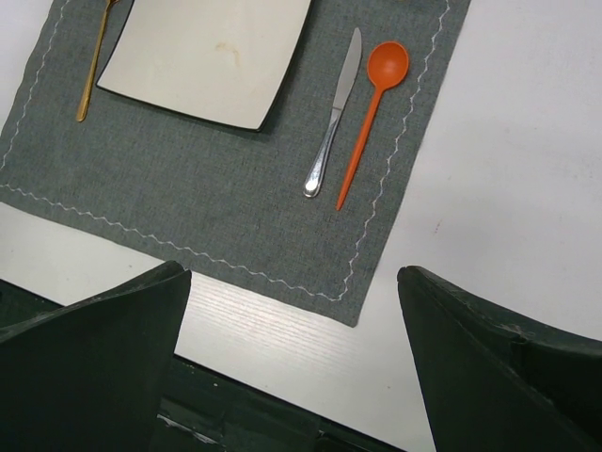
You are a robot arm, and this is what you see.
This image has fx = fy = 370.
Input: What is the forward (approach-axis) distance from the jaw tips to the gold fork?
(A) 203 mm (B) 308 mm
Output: B
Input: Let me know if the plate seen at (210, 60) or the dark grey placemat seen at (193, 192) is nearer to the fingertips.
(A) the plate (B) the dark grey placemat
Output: B
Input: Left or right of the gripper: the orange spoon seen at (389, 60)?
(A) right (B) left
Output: A
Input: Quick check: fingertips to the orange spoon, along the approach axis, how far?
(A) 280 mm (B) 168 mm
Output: A
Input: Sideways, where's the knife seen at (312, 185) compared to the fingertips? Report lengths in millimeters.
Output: 16 mm to the right.
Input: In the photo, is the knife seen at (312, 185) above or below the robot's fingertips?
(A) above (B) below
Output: A
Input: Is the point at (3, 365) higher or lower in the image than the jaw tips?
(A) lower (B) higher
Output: A
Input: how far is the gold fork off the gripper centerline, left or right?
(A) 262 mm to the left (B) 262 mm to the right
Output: A
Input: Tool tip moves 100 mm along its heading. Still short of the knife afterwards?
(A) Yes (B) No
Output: A
